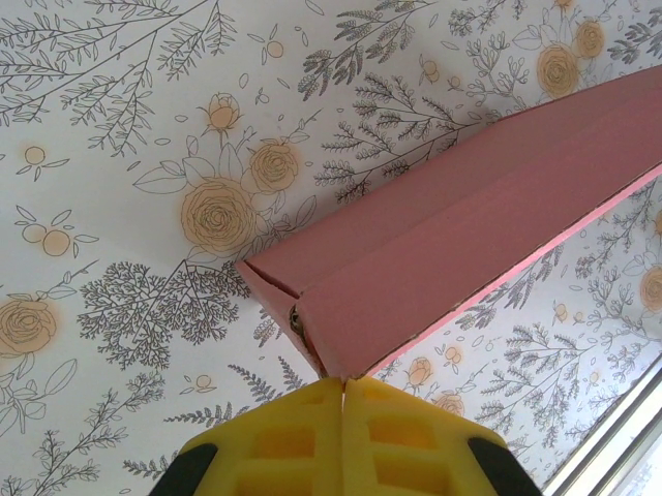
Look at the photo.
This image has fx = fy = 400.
Could you estimate how far the spot at pixel (332,398) is from the camera? A rough figure will do. Use a full sentence.
The estimated depth of the spot at pixel (332,398) from the camera is 8 cm.
please estimate depth for the spot at pixel (175,57)
A rough figure will do. Use a full sentence.
Measured from the camera, the spot at pixel (175,57) is 21 cm away.
depth of the spot at pixel (455,306)
A rough figure will do. Use a full sentence.
In camera coordinates, the spot at pixel (455,306) has a depth of 10 cm.
Do you think the spot at pixel (137,240) or the spot at pixel (413,148) is closer to the camera? Use a full sentence.
Between the spot at pixel (137,240) and the spot at pixel (413,148), the one that comes first in depth is the spot at pixel (137,240).
Say whether the spot at pixel (218,242) is located less than 40 cm from the camera that shot this. Write 1 for yes and 0 for no.
1
what is distance of the spot at pixel (643,65) to the camera
A rough figure will do. Use a full sentence.
The spot at pixel (643,65) is at a depth of 32 cm.
what is distance between the spot at pixel (413,148) and the spot at pixel (455,306)
A rough figure will do. Use a full sentence.
The 3D distance between the spot at pixel (413,148) and the spot at pixel (455,306) comes to 18 cm.
